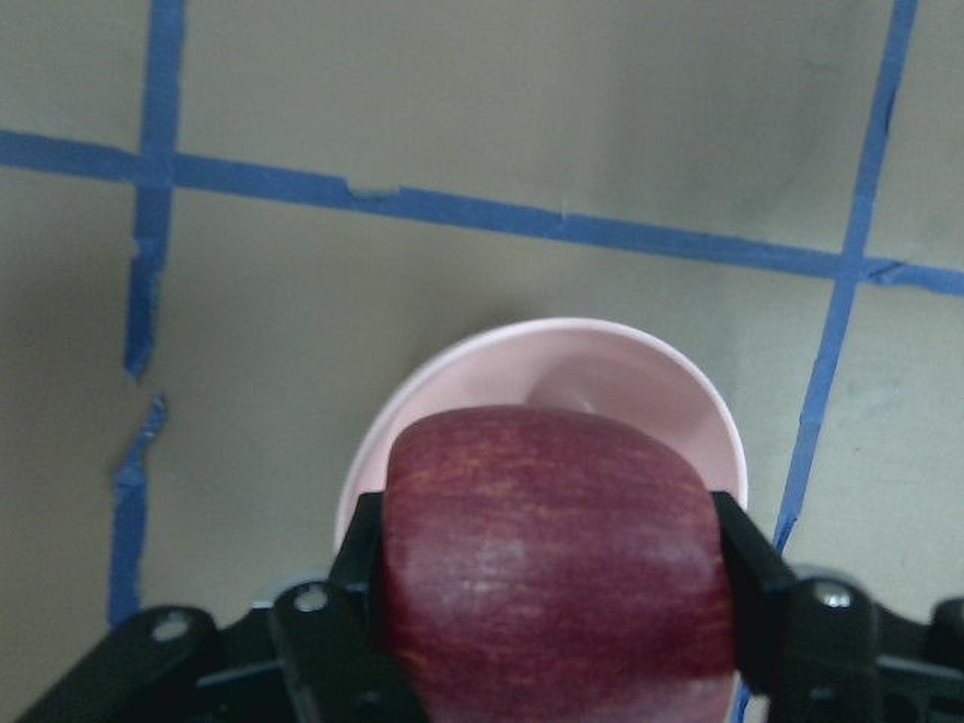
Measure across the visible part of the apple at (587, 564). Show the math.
Actual span ≈ 6.1 cm
Edges: (384, 564), (723, 564)
Span in the image = 723 − 384 = 339 px
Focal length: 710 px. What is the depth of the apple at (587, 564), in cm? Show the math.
Distance from the camera = focal length × actual span / span in the image = 710 × 6.1 / 339 = 12.8 cm
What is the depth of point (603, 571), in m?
0.121
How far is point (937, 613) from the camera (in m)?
0.103
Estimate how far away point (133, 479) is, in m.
0.222
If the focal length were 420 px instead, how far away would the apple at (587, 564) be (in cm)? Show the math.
Distance from the camera = focal length × actual span / span in the image = 420 × 6.1 / 339 = 7.6 cm
